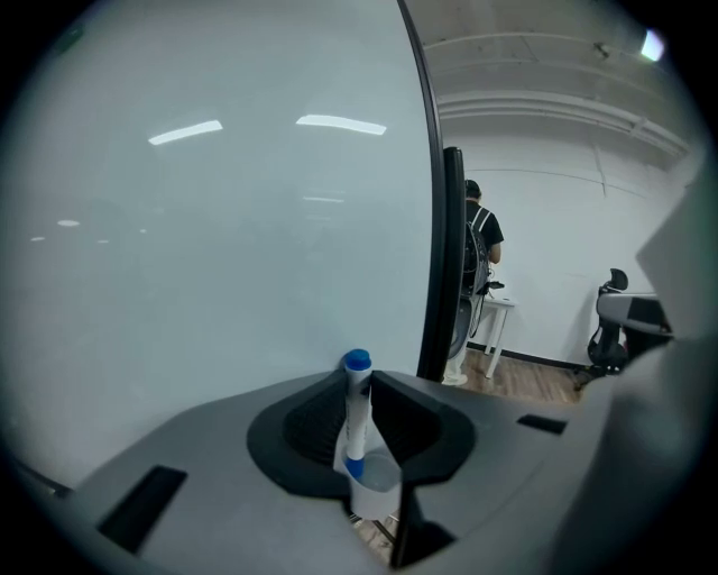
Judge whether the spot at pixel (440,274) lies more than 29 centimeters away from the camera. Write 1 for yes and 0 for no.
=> 0
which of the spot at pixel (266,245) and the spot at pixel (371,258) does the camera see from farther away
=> spot at pixel (371,258)
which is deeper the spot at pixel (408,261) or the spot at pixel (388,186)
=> spot at pixel (408,261)
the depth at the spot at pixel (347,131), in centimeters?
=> 8.3
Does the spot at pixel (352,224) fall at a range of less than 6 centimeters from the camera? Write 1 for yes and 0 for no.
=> 0
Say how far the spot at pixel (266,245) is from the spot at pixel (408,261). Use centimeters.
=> 9.8
